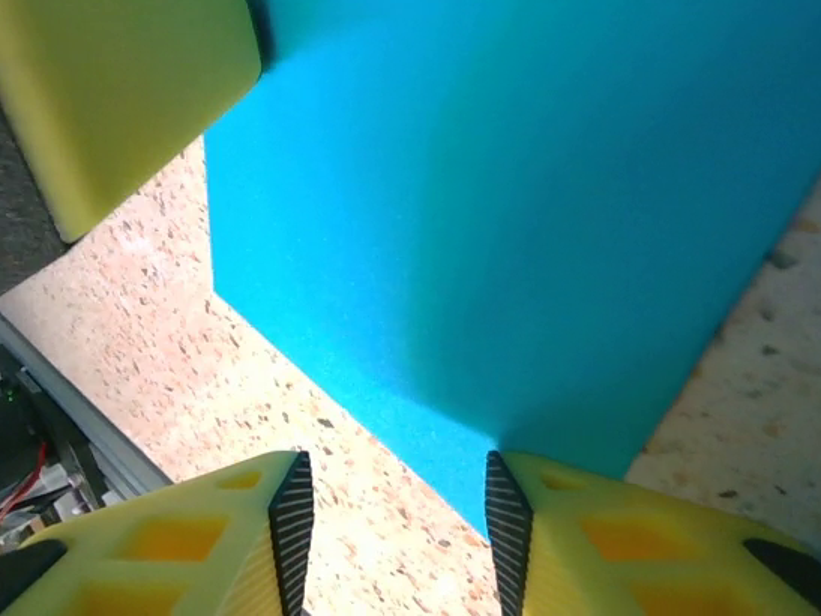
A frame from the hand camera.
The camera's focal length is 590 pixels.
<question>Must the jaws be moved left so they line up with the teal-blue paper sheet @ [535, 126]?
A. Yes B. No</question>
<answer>B</answer>
